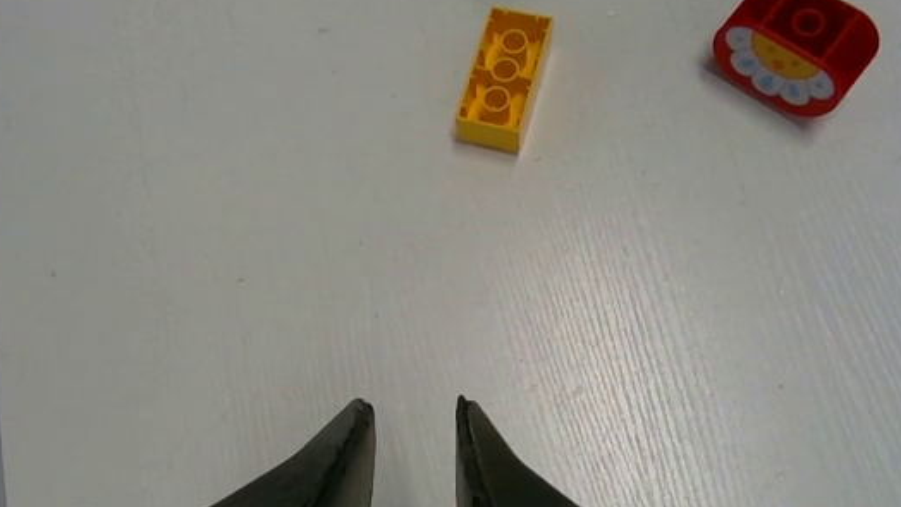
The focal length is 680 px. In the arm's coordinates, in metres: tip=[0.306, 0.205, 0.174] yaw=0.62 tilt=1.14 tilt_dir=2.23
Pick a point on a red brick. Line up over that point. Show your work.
Red brick: at (796, 43)
Where the gripper would land: (456, 466)
Error right in the picture ≈ 0.153 m
Error up in the picture ≈ 0.180 m
Picture right, in the arm's axes = (cos(yaw), sin(yaw)) = (cos(0.62), sin(0.62)) = (0.814, 0.581)
Picture up, in the arm's axes = (-sin(yaw), cos(yaw)) = (-0.581, 0.814)
Move = error right × picture right + error up × picture up = 0.153 × (0.814, 0.581) + 0.180 × (-0.581, 0.814) = (0.020, 0.235) m
Target = tip + move = (0.306, 0.205) + (0.020, 0.235) = (0.326, 0.440) m
Length of the move = √(0.020² + 0.235²) = 0.236 m
Lined up to begin with (within 0.02 m)? 0.236 ≥ 0.02, so no
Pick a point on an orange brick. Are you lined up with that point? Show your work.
Orange brick: at (504, 78)
Where the gripper would land: (456, 466)
Error right in the picture ≈ 0.025 m
Error up in the picture ≈ 0.188 m
Picture right, in the arm's axes = (cos(yaw), sin(yaw)) = (cos(0.62), sin(0.62)) = (0.814, 0.581)
Picture up, in the arm's axes = (-sin(yaw), cos(yaw)) = (-0.581, 0.814)
Move = error right × picture right + error up × picture up = 0.025 × (0.814, 0.581) + 0.188 × (-0.581, 0.814) = (-0.089, 0.168) m
Target = tip + move = (0.306, 0.205) + (-0.089, 0.168) = (0.217, 0.373) m
Length of the move = √((-0.089)² + 0.168²) = 0.190 m
Lined up (within 0.02 m)? 0.190 ≥ 0.02, so no
